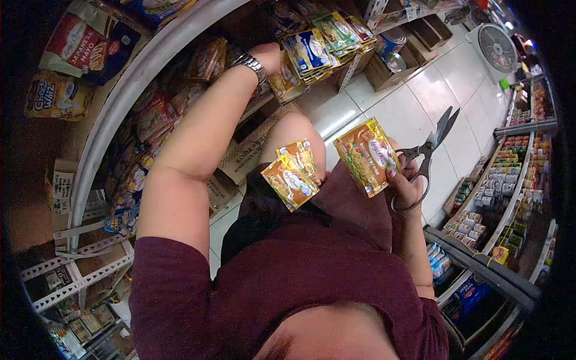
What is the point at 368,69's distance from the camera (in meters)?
0.812

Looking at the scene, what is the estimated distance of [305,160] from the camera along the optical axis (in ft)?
1.297

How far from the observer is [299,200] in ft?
1.240

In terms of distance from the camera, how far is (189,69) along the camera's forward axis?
306 millimetres

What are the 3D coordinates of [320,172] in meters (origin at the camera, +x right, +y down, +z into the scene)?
(0.093, -0.011, 0.446)

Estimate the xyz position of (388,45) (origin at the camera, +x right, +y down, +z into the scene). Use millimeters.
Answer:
(476, -593, 561)

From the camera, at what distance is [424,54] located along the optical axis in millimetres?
864

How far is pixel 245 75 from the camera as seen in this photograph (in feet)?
0.801

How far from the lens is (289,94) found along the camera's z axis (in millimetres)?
432

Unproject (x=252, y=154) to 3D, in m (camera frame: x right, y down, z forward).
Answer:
(-0.094, -0.071, 0.568)

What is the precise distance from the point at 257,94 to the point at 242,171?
259 millimetres

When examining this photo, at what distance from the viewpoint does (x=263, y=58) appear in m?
0.273

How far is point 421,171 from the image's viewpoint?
0.216m

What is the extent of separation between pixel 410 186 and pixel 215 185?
620mm
